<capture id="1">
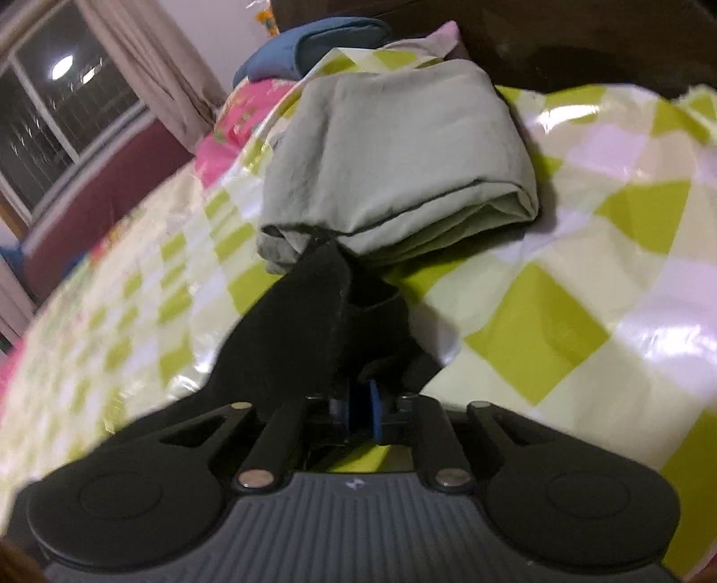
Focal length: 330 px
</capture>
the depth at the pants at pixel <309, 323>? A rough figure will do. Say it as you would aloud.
Fourteen centimetres
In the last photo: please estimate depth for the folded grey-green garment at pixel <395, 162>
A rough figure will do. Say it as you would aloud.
Twenty-two centimetres
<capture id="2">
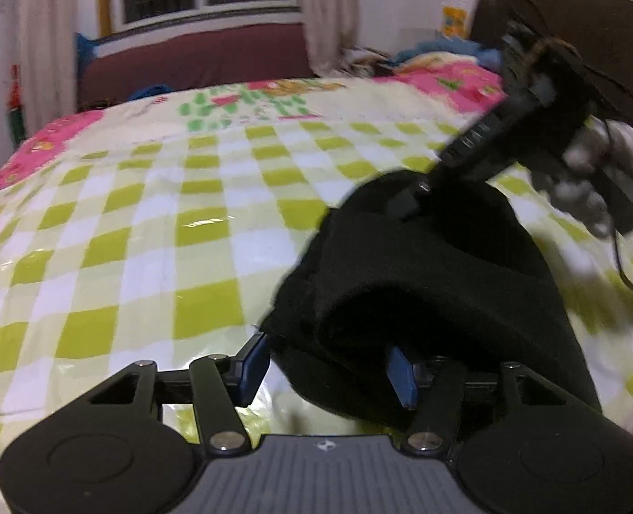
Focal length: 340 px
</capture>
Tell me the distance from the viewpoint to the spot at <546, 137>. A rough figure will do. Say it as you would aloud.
Eighteen centimetres
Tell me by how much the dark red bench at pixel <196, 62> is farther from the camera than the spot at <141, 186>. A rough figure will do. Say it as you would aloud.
One hundred thirty-four centimetres
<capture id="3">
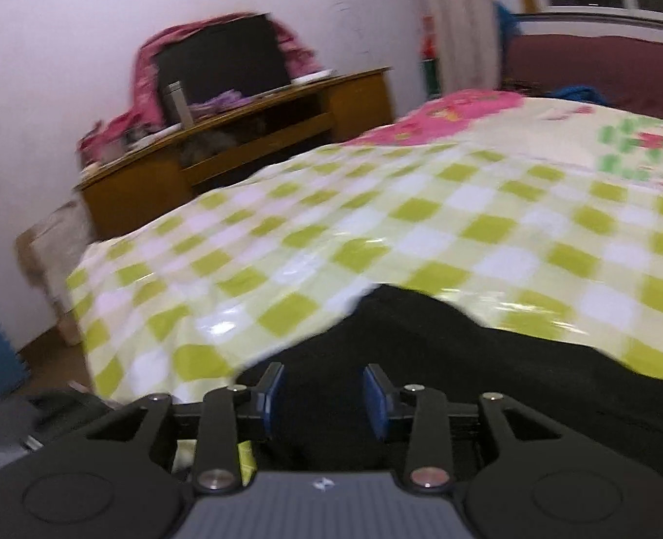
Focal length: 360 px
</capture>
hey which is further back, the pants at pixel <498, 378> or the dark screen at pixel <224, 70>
The dark screen
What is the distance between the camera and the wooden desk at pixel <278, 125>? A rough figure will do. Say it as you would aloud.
One hundred thirty-nine centimetres
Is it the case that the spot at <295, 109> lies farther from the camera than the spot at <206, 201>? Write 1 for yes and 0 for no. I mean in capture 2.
1
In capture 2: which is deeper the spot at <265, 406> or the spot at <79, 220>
The spot at <79, 220>
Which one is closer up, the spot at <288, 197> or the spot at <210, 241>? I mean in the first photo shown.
The spot at <288, 197>
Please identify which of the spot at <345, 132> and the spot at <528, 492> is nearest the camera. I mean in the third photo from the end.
The spot at <528, 492>
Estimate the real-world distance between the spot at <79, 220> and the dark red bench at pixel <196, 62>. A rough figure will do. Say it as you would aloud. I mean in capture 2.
One hundred eighty-eight centimetres
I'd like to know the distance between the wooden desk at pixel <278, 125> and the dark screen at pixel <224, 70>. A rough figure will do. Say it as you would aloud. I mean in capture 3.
Thirty-seven centimetres
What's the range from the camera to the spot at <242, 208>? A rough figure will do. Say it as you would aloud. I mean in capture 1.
Forty-four centimetres
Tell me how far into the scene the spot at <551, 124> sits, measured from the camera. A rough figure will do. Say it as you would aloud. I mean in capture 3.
Seventy-three centimetres
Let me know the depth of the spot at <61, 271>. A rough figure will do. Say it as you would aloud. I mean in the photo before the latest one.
Twenty-eight centimetres
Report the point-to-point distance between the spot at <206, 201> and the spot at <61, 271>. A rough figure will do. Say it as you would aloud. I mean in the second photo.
Nineteen centimetres
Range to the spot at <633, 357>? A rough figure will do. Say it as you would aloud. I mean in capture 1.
Ten centimetres
